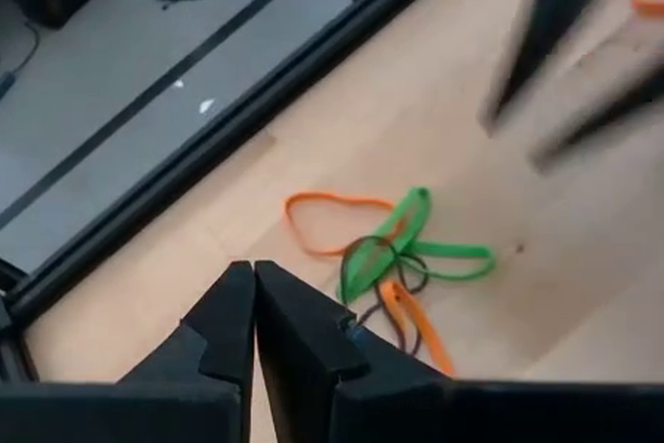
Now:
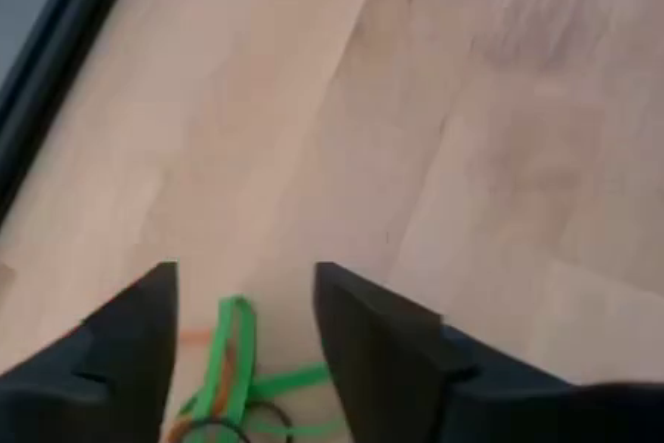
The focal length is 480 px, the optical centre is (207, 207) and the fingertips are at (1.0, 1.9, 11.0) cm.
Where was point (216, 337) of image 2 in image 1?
[398, 207]
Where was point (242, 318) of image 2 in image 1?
[421, 202]
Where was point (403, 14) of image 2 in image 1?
[625, 58]
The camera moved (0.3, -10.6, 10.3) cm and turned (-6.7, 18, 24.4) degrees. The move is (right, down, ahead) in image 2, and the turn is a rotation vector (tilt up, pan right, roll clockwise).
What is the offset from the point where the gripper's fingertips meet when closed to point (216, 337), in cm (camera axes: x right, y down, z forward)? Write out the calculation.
Same point in image 1: (398, 207)
Lens distortion: small
Corrected for the turn = (398, 207) rotated by (6.7, -18, -24.4) degrees = (216, 109)
Disparity in y = 109 - 337 = -228 px
Pixels from centre = 109 - 207 = -98 px
Depth = (focal length * move down - pixels from centre * move ahead) / disparity = (480 * (-10.6) - (-98) * 10.3) / (-228) = (-5088 - (-1009.4)) / (-228) = -4078.6 / (-228) = 17.9 cm
Right of the camera = (x - centre x) * depth / focal length = (216 - 207) * 17.9 / 480 = 0.3 cm
Down from the camera = (y - centre y) * depth / focal length = (337 - 207) * 17.9 / 480 = 4.8 cm
Offset = (right, down, depth) - fingertips = (0.3, 4.8, 17.9) - (1.0, 1.9, 11.0) = (-0.7, 2.9, 6.9) cm
Between the fingers? no
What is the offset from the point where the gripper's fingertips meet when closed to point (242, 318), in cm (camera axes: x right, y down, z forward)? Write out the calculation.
Same point in image 1: (421, 202)
Lens distortion: small
Corrected for the turn = (421, 202) rotated by (6.7, -18, -24.4) degrees = (233, 97)
Disparity in y = 97 - 318 = -221 px
Pixels from centre = 97 - 207 = -110 px
Depth = (focal length * move down - pixels from centre * move ahead) / disparity = (480 * (-10.6) - (-110) * 10.3) / (-221) = (-5088 - (-1133)) / (-221) = -3955 / (-221) = 17.9 cm
Right of the camera = (x - centre x) * depth / focal length = (242 - 207) * 17.9 / 480 = 1.3 cm
Down from the camera = (y - centre y) * depth / focal length = (318 - 207) * 17.9 / 480 = 4.1 cm
Offset = (right, down, depth) - fingertips = (1.3, 4.1, 17.9) - (1.0, 1.9, 11.0) = (0.3, 2.2, 6.9) cm
Between the fingers? no
